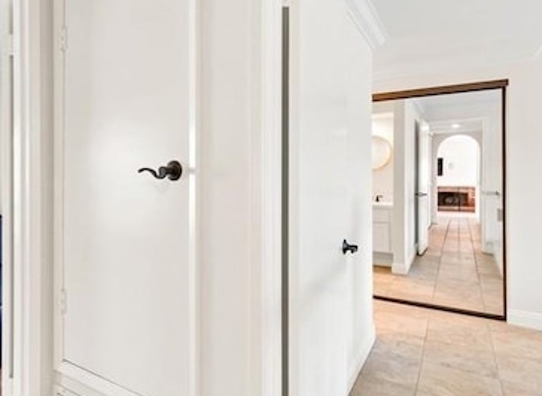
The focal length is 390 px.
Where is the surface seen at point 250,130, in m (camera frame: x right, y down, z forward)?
(-0.07, -0.20, 1.13)

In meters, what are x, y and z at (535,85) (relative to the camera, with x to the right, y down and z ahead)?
(1.98, -0.90, 3.50)

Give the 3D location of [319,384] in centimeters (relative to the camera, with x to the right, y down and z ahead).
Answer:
(15, 64, 148)

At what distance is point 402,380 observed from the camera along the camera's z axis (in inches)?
102

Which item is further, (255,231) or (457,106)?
(457,106)

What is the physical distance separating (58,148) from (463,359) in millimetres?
2805

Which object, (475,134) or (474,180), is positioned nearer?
(475,134)

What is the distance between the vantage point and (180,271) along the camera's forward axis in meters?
1.25

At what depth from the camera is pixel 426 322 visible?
358cm

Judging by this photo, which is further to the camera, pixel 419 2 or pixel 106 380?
pixel 419 2

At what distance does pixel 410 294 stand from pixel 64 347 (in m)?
3.46

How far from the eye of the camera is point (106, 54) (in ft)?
4.34

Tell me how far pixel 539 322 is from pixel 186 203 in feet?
11.1

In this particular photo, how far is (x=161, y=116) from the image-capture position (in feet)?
4.07

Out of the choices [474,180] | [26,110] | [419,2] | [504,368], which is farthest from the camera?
[474,180]

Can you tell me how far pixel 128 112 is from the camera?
1.30 metres

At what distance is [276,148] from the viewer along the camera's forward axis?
1157 mm

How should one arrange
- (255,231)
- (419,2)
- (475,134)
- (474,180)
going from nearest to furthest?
(255,231) → (419,2) → (475,134) → (474,180)

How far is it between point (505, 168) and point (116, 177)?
3.37 m

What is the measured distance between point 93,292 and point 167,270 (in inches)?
15.6

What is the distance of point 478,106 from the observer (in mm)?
5468

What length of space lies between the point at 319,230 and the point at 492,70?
9.57 ft

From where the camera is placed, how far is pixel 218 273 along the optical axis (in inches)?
47.7
